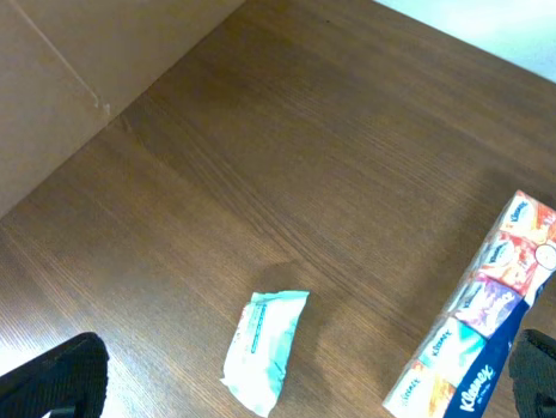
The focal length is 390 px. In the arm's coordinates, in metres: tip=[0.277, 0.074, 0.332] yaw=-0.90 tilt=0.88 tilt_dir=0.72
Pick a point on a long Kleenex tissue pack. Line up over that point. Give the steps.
Long Kleenex tissue pack: at (438, 399)
Spot straight below the gripper: (342, 384)
Gap right in the image ~ 0.086 m
Gap up in the image ~ -0.014 m
Image right, in the arm's axes = (cos(yaw), sin(yaw)) = (cos(-0.90), sin(-0.90)) = (0.622, -0.783)
Image up, in the arm's axes = (-sin(yaw), cos(yaw)) = (0.783, 0.622)
Move = gap right * image right + gap up * image up = 0.086 * (0.622, -0.783) + (-0.014) * (0.783, 0.622) = (0.043, -0.076) m
New position = tip + move = (0.277, 0.074) + (0.043, -0.076) = (0.320, -0.002) m
Length of the move = sqrt(0.043**2 + (-0.076)**2) = 0.087 m
Lined up before the move (within 0.02 m)? 0.087 >= 0.02, so no
